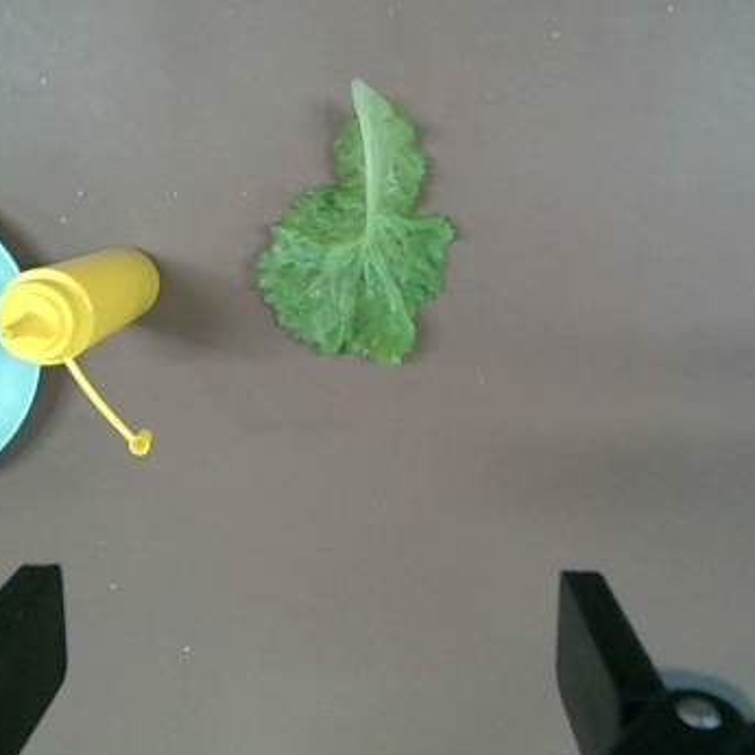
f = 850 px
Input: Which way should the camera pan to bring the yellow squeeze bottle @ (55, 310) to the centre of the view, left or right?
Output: left
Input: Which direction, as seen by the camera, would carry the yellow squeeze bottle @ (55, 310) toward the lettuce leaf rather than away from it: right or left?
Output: right
